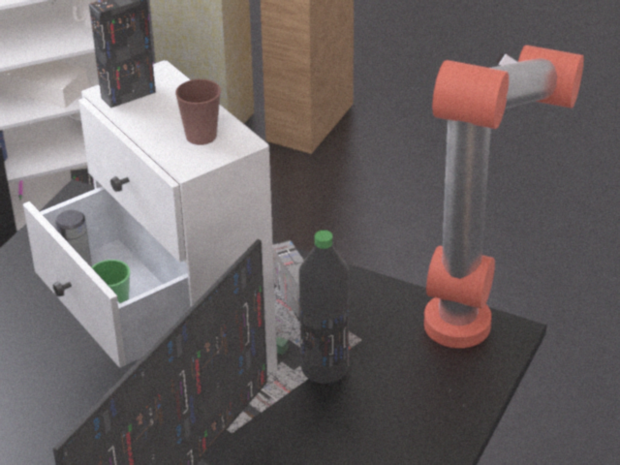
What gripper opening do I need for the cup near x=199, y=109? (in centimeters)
6
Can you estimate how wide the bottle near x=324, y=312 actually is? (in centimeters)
9
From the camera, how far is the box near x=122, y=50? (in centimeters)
233
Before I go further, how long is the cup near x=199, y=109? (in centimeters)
11
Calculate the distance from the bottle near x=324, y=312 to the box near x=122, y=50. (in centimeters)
57
